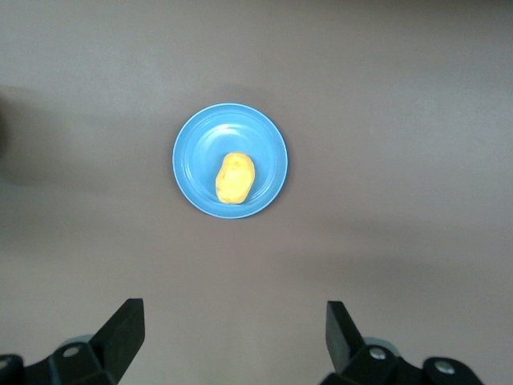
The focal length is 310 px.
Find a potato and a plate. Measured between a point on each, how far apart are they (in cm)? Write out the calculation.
Potato: pixel (236, 177), depth: about 51.0 cm
Plate: pixel (192, 143), depth: about 53.8 cm
Difference across the image: about 9.8 cm
Depth difference = 53.8 - 51.0 = 2.8 cm
Straight-line distance = sqrt(difference across the image^2 + depth difference^2) = sqrt(9.8^2 + 2.8^2) = 10.2 cm
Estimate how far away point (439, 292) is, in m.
0.585
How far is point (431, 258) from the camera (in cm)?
57.5
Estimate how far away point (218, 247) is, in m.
0.581
